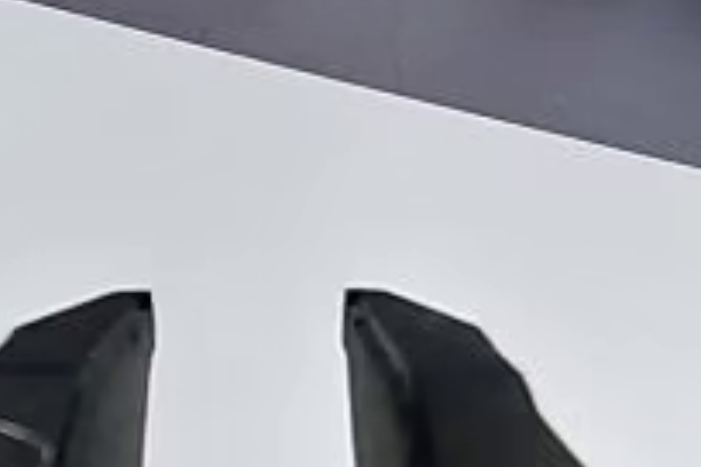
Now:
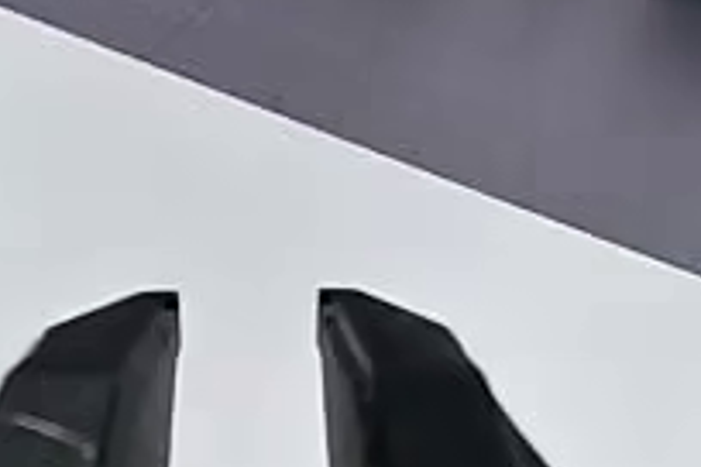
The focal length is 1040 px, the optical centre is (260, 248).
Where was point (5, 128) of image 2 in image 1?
out of view
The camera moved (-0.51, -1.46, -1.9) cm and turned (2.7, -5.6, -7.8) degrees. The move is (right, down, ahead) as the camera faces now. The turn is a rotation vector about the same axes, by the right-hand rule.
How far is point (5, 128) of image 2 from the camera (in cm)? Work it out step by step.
Match in image 1: out of view, so can't triangulate
Depth ≈ 39.5 cm
